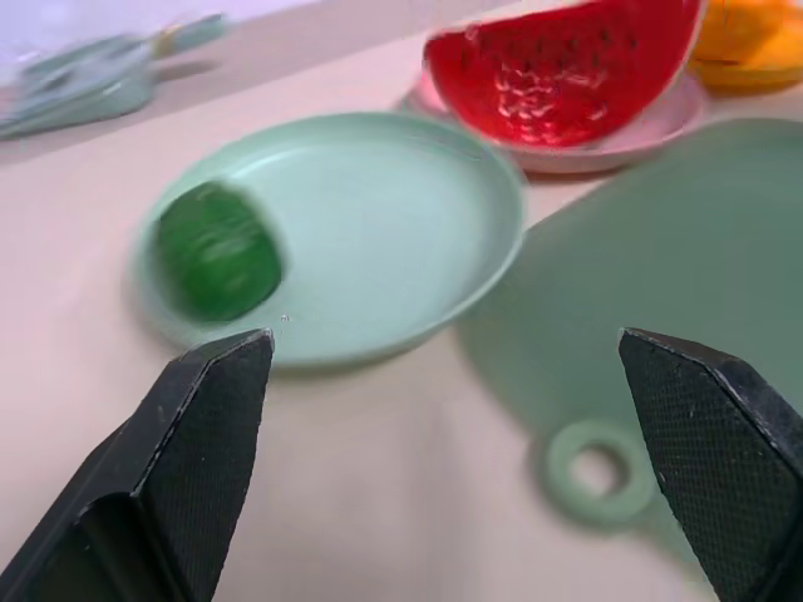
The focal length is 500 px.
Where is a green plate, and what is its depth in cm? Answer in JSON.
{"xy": [397, 213], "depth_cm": 27.5}
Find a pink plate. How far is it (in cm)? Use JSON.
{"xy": [679, 112], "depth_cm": 32.0}
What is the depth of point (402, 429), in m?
0.18
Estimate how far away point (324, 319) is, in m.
0.22
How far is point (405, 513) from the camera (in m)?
0.16
